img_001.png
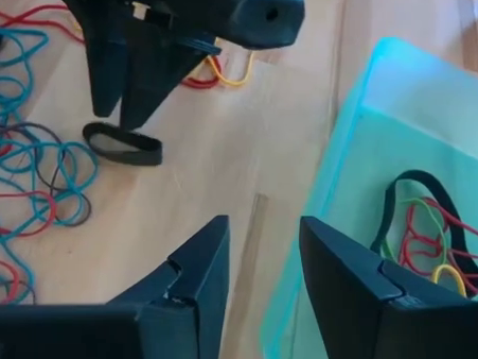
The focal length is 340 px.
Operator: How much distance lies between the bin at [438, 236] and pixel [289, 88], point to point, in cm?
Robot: Roughly 17.4 cm
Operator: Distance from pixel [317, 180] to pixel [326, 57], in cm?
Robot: Roughly 13.3 cm
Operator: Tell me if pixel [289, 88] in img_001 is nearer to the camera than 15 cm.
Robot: No
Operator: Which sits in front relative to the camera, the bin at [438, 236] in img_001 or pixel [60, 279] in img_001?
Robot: Pixel [60, 279] in img_001
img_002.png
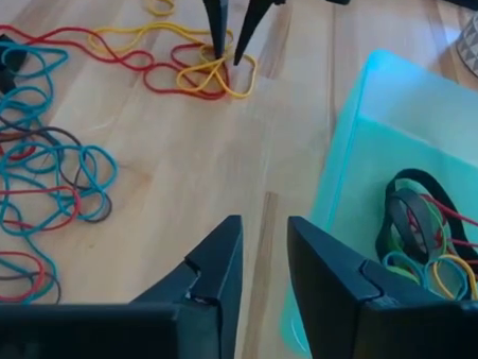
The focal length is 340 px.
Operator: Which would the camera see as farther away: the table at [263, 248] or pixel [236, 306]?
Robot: The table at [263, 248]
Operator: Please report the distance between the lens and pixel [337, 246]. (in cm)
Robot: Roughly 8.3 cm
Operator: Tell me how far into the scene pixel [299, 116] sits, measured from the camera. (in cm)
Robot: Roughly 32.7 cm
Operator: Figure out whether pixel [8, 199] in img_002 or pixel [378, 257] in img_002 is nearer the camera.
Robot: Pixel [8, 199] in img_002
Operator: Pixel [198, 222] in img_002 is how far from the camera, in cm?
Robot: Roughly 25.1 cm
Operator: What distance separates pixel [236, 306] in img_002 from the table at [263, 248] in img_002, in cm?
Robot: Roughly 16.5 cm
